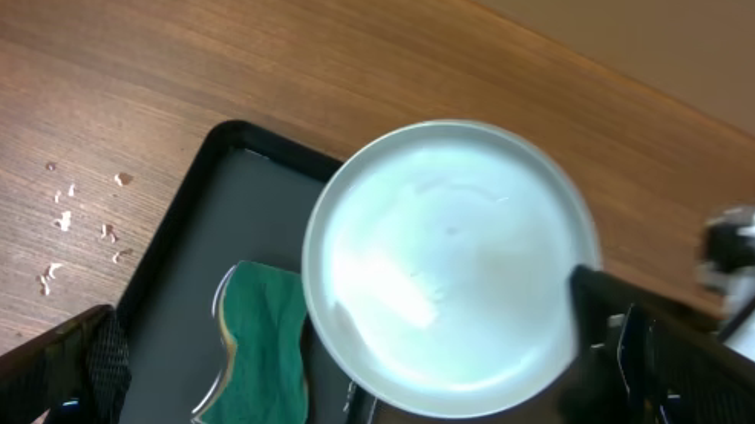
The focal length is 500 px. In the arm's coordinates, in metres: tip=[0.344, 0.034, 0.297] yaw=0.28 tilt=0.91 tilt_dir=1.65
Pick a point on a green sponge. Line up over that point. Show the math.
Green sponge: at (259, 400)
Spot straight below the gripper: (270, 365)
Offset right in the picture ≈ -0.005 m
Offset up in the picture ≈ -0.022 m
Picture right, in the arm's axes = (cos(yaw), sin(yaw)) = (cos(0.28), sin(0.28)) = (0.961, 0.276)
Picture up, in the arm's axes = (-sin(yaw), cos(yaw)) = (-0.276, 0.961)
Move = offset right × picture right + offset up × picture up = -0.005 × (0.961, 0.276) + (-0.022) × (-0.276, 0.961) = (0.001, -0.023) m
Target = tip + move = (0.344, 0.034) + (0.001, -0.023) = (0.345, 0.011) m
Length of the move = √(0.001² + (-0.023)²) = 0.023 m
Lined up before moving (within 0.02 m)? 0.023 ≥ 0.02, so no
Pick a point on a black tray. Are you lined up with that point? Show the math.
Black tray: at (236, 221)
Spot straight below the gripper: (270, 365)
Offset right in the picture ≈ -0.036 m
Offset up in the picture ≈ 0.107 m
Picture right, in the arm's axes = (cos(yaw), sin(yaw)) = (cos(0.28), sin(0.28)) = (0.961, 0.276)
Picture up, in the arm's axes = (-sin(yaw), cos(yaw)) = (-0.276, 0.961)
Move = offset right × picture right + offset up × picture up = -0.036 × (0.961, 0.276) + 0.107 × (-0.276, 0.961) = (-0.064, 0.093) m
Target = tip + move = (0.344, 0.034) + (-0.064, 0.093) = (0.280, 0.127) m
Length of the move = √((-0.064)² + 0.093²) = 0.113 m
Lined up (within 0.02 m)? 0.113 ≥ 0.02, so no
